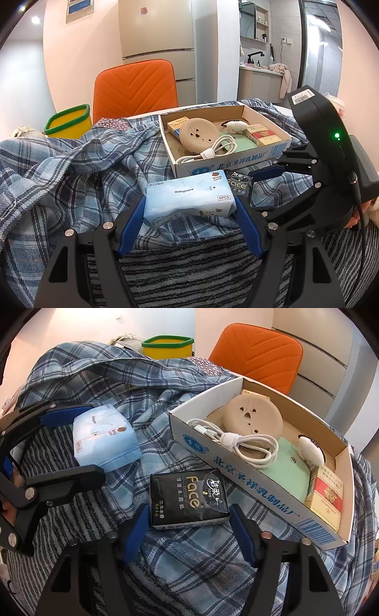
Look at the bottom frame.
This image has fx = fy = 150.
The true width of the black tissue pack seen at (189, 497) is 2.5 inches.
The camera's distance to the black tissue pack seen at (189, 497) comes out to 4.6 inches.
